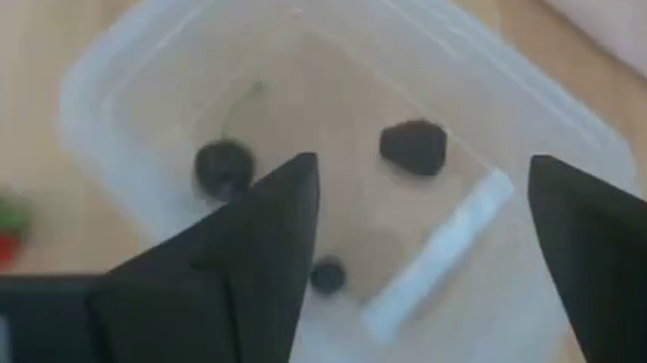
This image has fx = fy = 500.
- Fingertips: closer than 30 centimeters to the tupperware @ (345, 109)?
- yes
